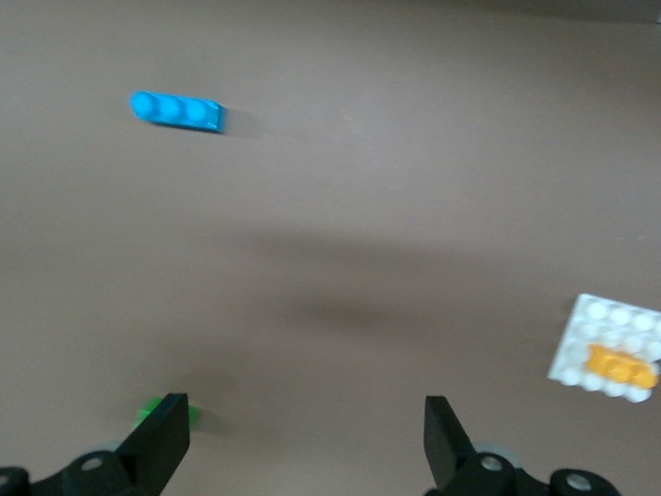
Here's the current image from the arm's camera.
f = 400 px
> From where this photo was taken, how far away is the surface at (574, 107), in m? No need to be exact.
In camera coordinates, the surface at (574, 107) has a depth of 0.49 m.
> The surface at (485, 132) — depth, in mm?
The surface at (485, 132) has a depth from the camera of 497 mm.
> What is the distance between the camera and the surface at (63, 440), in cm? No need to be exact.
The surface at (63, 440) sits 61 cm from the camera.
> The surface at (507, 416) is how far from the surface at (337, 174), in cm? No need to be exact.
A straight line from the surface at (337, 174) to the surface at (507, 416) would be 42 cm long.
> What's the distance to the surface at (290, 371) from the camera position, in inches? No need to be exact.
Looking through the camera, the surface at (290, 371) is about 22 in away.
